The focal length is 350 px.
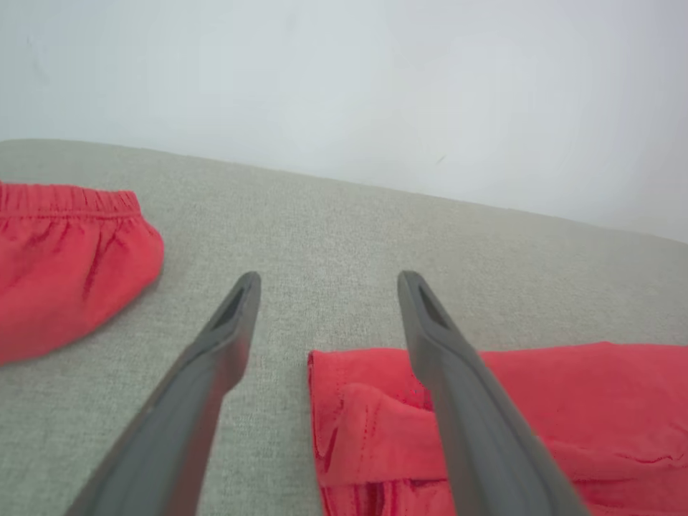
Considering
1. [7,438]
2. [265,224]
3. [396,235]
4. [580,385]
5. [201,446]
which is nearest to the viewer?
[201,446]

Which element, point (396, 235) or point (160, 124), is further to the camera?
point (160, 124)

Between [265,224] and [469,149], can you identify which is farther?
[469,149]

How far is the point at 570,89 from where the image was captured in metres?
0.536

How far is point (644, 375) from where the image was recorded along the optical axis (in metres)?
0.227

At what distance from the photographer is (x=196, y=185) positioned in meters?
0.317

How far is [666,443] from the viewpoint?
197 millimetres

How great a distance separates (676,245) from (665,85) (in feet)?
0.839

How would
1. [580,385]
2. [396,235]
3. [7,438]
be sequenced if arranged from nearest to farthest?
[7,438]
[580,385]
[396,235]

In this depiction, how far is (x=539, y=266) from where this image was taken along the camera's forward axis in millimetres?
337

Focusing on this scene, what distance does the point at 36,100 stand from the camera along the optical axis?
17.50 inches

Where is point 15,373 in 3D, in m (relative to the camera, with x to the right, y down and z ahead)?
(-0.160, 0.056, 0.153)

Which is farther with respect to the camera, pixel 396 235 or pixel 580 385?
pixel 396 235

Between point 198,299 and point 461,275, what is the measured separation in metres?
0.204

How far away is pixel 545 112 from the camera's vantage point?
552 millimetres

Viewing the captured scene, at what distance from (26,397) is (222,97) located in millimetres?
439

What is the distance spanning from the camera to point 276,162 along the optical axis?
0.542 metres

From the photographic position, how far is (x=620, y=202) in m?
0.672

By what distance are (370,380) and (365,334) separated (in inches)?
1.67

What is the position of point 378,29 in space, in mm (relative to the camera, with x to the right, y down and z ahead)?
(45, -296, 458)

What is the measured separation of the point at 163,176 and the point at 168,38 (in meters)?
0.234

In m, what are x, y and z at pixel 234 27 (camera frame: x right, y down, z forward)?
(-0.137, -0.289, 0.435)
